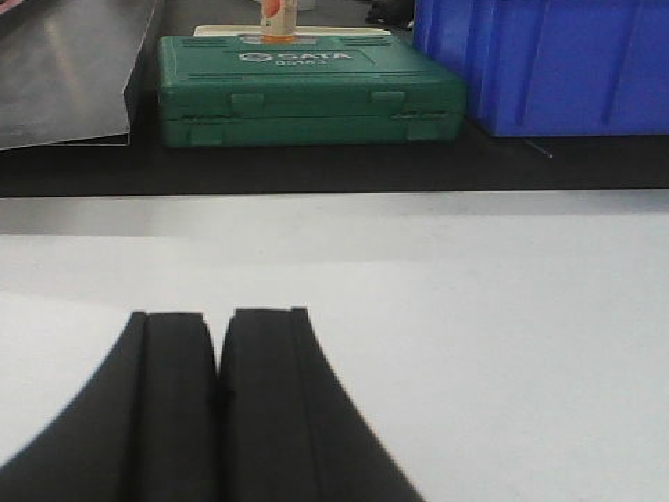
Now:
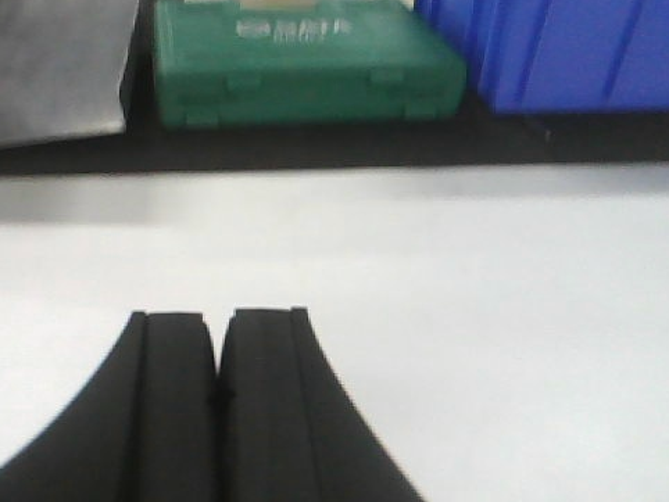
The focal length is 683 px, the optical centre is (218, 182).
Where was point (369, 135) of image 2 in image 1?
[373, 154]
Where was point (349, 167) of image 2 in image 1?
[353, 185]
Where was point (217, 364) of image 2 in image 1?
on the gripper
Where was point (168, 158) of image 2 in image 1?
[172, 176]
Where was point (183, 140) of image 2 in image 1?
[187, 159]
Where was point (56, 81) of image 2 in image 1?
[62, 106]
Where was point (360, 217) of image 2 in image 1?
[366, 226]
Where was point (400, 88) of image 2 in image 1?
[401, 107]
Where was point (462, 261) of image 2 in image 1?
[473, 262]
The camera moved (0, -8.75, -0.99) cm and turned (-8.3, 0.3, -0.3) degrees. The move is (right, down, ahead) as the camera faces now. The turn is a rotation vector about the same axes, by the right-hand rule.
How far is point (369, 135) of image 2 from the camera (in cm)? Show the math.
In image 1: (373, 154)
Lens distortion: small
Without the rotation = (373, 154) rotated by (8.3, -0.3, 0.3) degrees = (372, 55)
Shift in y = 55 - 135 = -80 px
Pixels from centre = 55 - 182 = -127 px
Depth = (focal length · move down - pixels from centre · move ahead) / shift = (683 · (-8.75) - (-127) · (-0.99)) / (-80) = (-5976.25 - 125.73) / (-80) = -6101.98 / (-80) = 76.3 cm
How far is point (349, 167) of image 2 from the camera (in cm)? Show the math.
In image 1: (353, 185)
Lens distortion: small
Without the rotation = (353, 185) rotated by (8.3, -0.3, 0.3) degrees = (351, 86)
Shift in y = 86 - 167 = -81 px
Pixels from centre = 86 - 182 = -96 px
Depth = (focal length · move down - pixels from centre · move ahead) / shift = (683 · (-8.75) - (-96) · (-0.99)) / (-81) = (-5976.25 - 95.04) / (-81) = -6071.29 / (-81) = 75.0 cm
